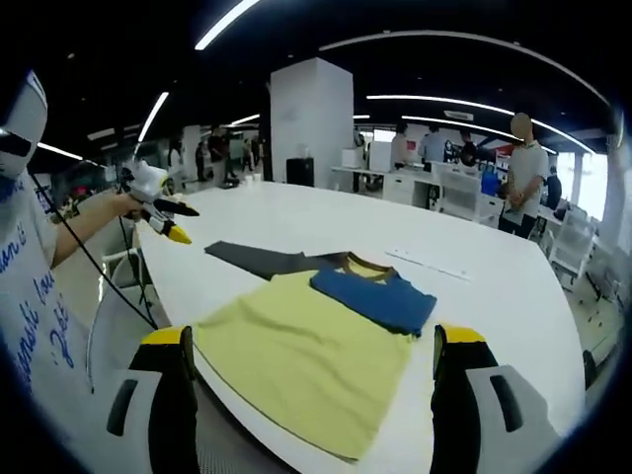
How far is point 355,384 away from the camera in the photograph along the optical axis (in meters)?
0.247

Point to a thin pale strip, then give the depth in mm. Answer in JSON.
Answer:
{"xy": [424, 262], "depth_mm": 554}

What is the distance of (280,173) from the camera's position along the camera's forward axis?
3.369 m

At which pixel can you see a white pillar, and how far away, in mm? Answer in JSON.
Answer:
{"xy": [311, 123], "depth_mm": 2753}

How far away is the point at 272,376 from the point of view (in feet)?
0.865

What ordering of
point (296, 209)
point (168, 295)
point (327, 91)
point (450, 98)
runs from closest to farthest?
point (168, 295)
point (296, 209)
point (327, 91)
point (450, 98)

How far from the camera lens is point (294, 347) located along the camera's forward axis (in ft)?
1.047

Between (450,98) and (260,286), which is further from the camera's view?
(450,98)

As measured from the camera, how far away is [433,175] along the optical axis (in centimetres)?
205.2

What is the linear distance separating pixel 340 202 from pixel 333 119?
2470 mm

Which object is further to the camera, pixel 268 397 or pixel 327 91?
pixel 327 91

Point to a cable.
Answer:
[100, 272]

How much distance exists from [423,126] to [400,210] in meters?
6.083

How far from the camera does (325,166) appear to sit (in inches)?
122.70

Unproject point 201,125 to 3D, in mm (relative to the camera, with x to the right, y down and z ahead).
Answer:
(-3281, -3305, 4913)

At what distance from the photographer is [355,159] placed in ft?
8.694

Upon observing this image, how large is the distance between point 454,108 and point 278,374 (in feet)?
21.685

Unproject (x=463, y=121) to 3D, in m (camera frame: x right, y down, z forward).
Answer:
(4.356, -3.340, 4.160)

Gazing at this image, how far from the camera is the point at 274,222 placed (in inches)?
33.79

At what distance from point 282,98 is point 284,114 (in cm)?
30.0
